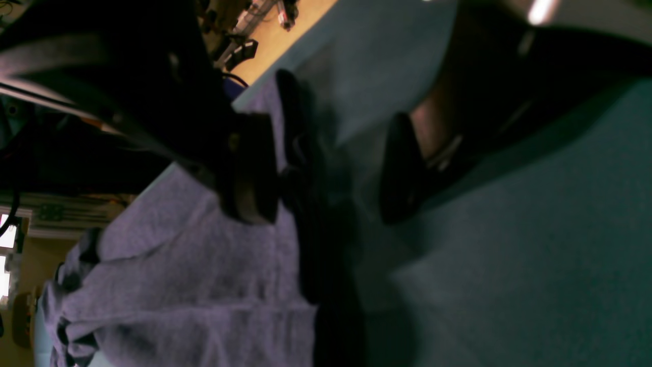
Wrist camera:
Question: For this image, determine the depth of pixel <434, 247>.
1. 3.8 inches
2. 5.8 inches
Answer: 1

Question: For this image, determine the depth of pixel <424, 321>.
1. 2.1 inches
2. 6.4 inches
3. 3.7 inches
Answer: 3

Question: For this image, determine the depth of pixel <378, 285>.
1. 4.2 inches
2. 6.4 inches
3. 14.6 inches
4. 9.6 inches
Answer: 1

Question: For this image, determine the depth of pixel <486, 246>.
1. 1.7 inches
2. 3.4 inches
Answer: 2

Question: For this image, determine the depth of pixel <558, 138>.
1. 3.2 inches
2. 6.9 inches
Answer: 1

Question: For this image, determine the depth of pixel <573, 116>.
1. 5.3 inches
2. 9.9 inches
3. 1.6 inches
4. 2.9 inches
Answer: 4

